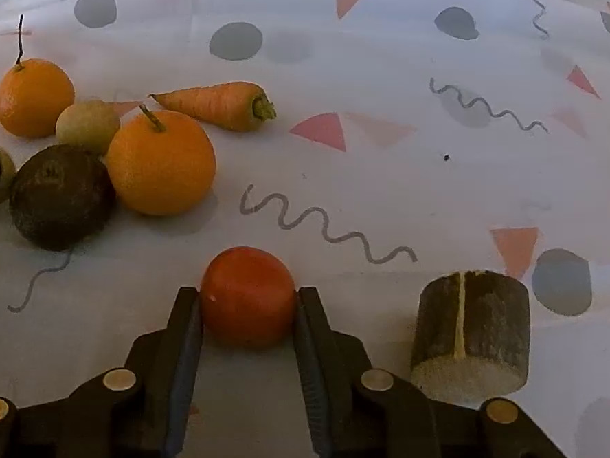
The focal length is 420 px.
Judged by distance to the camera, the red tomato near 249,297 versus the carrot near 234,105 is closer.
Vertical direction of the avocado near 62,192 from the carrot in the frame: down
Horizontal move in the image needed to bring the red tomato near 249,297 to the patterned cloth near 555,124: right.
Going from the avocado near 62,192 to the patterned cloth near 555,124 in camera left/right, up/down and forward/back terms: 22.6 cm right, 3.4 cm up and 3.7 cm forward.
